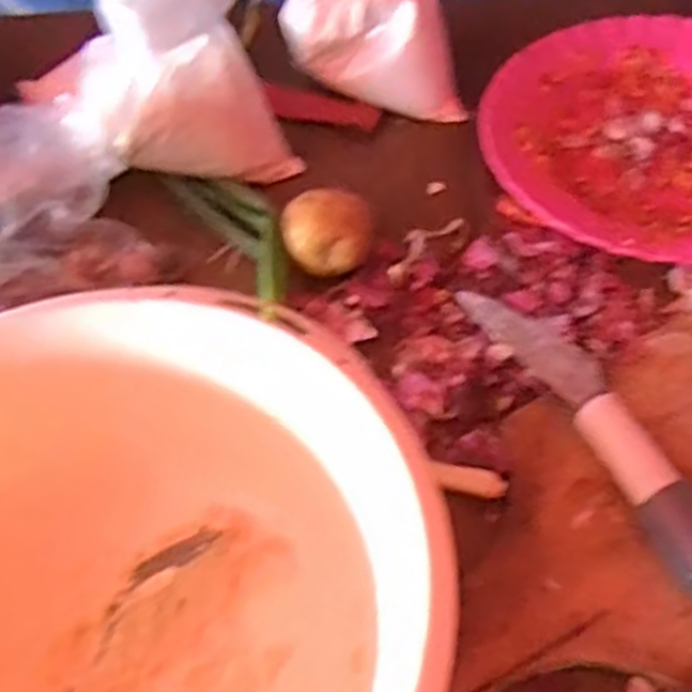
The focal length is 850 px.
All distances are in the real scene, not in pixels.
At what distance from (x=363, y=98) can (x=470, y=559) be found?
0.314 meters

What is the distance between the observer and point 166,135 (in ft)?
1.572

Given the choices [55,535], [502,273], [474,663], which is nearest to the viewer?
[474,663]

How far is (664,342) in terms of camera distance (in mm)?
420

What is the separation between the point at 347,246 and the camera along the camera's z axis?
1.506 feet

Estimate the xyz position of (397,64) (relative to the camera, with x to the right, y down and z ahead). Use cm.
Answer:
(3.2, -17.6, 52.7)

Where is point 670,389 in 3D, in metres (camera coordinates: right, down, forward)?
(0.158, 0.021, 0.405)

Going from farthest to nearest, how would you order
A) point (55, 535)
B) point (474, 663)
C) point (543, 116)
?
1. point (543, 116)
2. point (55, 535)
3. point (474, 663)

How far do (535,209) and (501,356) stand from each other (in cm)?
9.6

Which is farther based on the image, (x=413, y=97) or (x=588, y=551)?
(x=413, y=97)

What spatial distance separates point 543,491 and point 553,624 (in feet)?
0.199

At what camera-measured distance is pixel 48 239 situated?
43.2cm

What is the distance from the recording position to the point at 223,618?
371mm

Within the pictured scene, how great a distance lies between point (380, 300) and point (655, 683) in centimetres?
23.2

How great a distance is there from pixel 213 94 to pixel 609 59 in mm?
267

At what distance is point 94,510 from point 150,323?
94 mm

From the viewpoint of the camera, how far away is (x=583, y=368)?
404 millimetres

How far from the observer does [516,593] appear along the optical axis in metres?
0.355

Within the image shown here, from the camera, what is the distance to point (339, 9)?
0.513 m

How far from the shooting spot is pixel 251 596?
14.77 inches

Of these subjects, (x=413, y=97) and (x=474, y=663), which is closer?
(x=474, y=663)

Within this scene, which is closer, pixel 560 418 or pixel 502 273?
pixel 560 418

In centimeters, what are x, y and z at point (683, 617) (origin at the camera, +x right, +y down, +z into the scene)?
(13.8, 11.1, 34.2)
